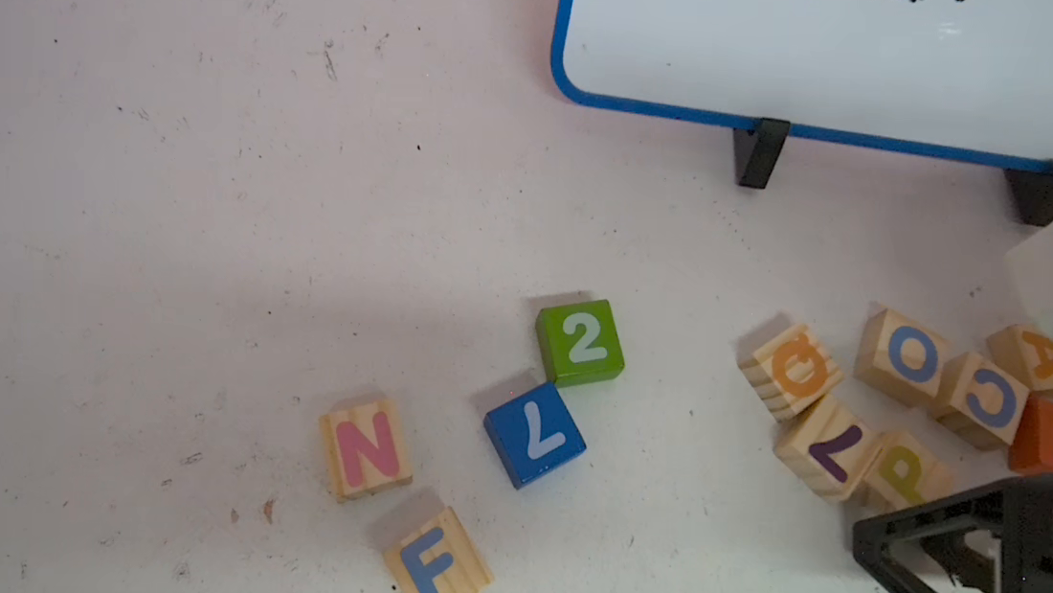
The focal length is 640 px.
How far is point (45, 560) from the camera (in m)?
0.23
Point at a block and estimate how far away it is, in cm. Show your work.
Location: (536, 438)
Opposite edges: (497, 454), (569, 415)
Span in the image = √((569 - 497)² + (454 - 415)²) = 82 px
Actual span ≈ 3.1 cm
Distance = focal length × actual span / span in the image = 640 × 3.1 / 82 = 24.2 cm
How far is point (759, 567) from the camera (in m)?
0.26
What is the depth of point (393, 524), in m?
0.24
